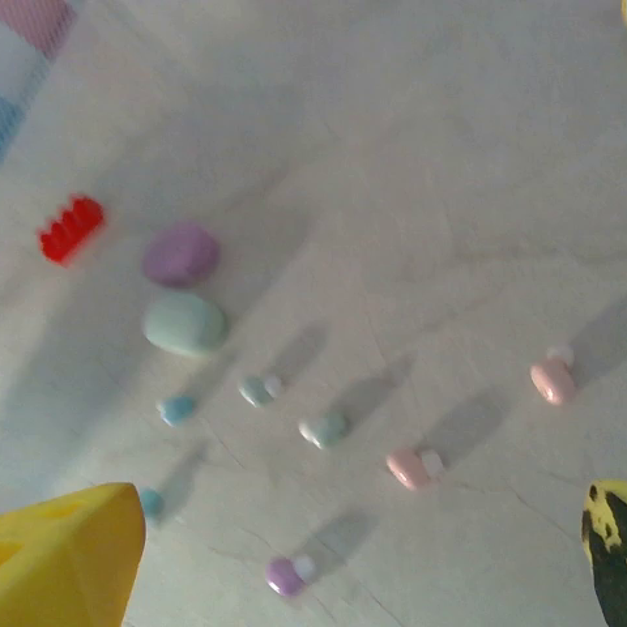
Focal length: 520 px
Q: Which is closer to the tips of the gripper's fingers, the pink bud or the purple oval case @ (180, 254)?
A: The pink bud.
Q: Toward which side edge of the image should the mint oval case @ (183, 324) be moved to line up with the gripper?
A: Right.
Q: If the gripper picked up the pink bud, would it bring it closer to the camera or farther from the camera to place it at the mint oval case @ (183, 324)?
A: Farther.
